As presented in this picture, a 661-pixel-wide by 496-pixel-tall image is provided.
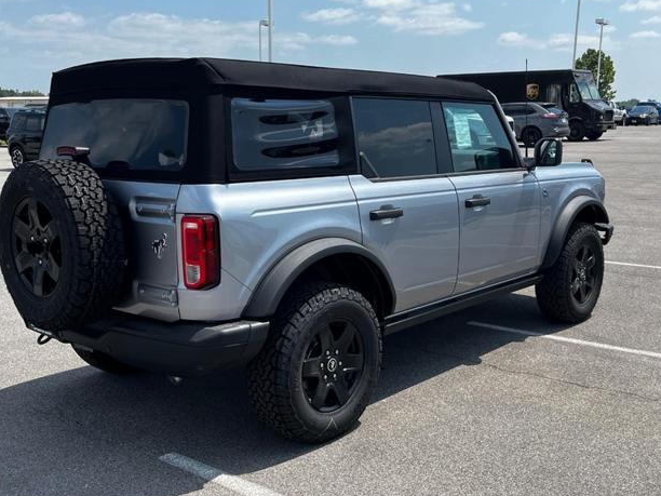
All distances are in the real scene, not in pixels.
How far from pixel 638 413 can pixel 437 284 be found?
4.46ft

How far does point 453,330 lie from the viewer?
18.7 ft

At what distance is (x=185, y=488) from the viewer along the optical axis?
3212 millimetres

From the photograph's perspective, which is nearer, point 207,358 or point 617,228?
point 207,358

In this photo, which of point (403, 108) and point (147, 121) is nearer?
point (147, 121)

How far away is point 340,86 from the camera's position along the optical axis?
3.88 meters

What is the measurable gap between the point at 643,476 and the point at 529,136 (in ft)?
81.0

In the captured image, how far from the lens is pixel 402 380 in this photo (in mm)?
4557

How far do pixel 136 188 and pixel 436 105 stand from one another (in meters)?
2.12

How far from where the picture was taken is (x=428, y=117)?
4.48 metres

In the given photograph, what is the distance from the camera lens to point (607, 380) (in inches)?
179

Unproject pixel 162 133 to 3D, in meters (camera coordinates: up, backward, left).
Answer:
(0.55, -3.40, 0.81)

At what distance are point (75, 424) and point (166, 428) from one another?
521 millimetres

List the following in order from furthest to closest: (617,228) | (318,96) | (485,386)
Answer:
(617,228)
(485,386)
(318,96)

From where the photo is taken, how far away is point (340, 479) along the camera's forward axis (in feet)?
10.8

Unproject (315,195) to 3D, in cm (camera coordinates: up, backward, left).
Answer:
(27, -359, 7)

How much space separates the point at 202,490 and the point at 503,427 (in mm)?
1655

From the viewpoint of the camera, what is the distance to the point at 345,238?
3.70 m

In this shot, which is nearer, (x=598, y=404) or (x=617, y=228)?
(x=598, y=404)

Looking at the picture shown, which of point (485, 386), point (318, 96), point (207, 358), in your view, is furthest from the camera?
point (485, 386)

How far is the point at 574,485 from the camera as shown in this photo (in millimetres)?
3227

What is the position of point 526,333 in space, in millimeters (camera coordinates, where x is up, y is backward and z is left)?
(-677, -5591, -1555)

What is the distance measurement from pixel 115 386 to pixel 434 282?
213 centimetres
